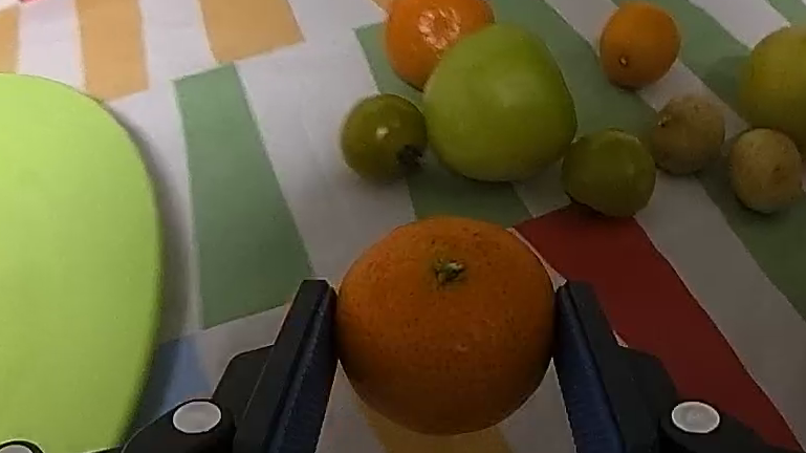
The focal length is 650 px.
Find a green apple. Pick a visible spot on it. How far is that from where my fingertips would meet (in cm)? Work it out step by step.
Where the fingertips would meet: at (443, 301), depth ≈ 13.1 cm
Green apple: at (495, 99), depth ≈ 18.5 cm
Forward = object depth − fingertip depth = 18.5 − 13.1 = 5.4 cm
Right of the fingertips ≈ 1.5 cm
Down from the fingertips ≈ -4.5 cm
Total distance = √(forward² + right² + down²) = √(5.4² + 1.5² + (-4.5)²) = 7.2 cm
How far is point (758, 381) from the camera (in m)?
0.16
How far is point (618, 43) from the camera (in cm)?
23.3
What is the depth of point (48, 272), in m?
0.17
